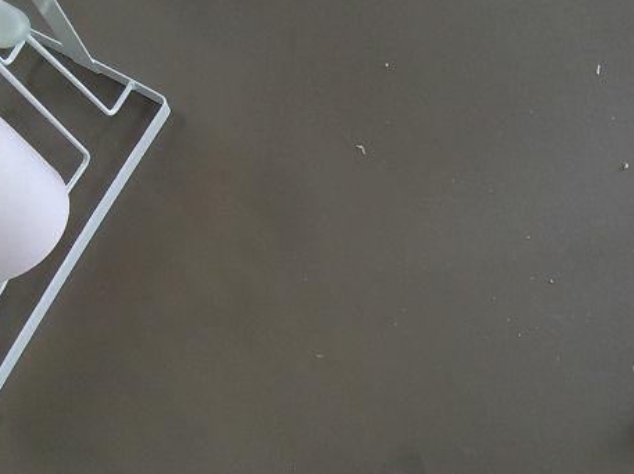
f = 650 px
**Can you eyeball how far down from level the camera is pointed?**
76 deg.

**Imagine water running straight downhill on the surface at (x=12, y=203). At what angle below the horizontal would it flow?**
73 deg.

